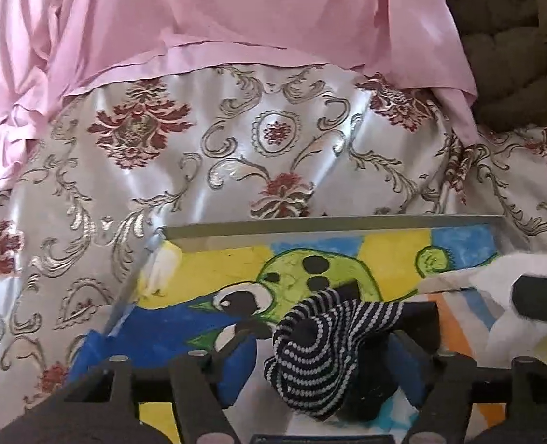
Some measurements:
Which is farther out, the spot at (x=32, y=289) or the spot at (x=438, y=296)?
The spot at (x=32, y=289)
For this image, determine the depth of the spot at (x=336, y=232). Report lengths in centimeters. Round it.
33 centimetres
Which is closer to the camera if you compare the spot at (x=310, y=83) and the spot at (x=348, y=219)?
The spot at (x=348, y=219)
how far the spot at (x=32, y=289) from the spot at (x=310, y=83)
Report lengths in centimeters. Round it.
42 centimetres
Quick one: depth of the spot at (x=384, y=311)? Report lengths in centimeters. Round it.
18 centimetres
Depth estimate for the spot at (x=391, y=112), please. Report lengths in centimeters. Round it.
44 centimetres
